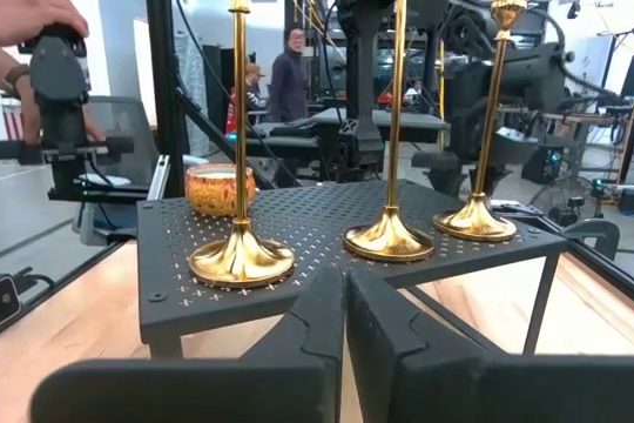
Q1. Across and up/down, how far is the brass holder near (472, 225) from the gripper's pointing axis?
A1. right: 4.8 in; down: 2.4 in

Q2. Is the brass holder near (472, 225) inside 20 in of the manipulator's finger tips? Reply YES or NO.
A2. YES

